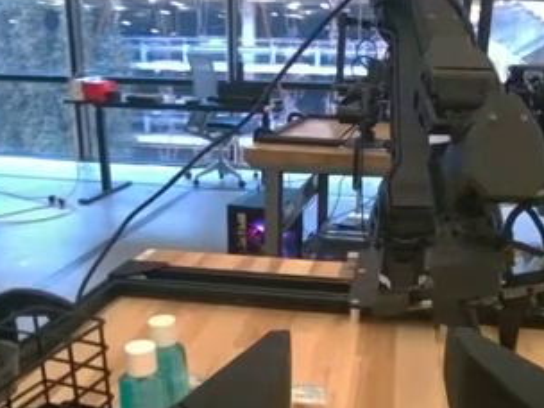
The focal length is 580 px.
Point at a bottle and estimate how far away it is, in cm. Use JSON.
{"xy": [145, 403], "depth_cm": 44.0}
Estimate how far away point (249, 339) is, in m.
0.647
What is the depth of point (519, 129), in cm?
41.4
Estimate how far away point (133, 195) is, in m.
4.609
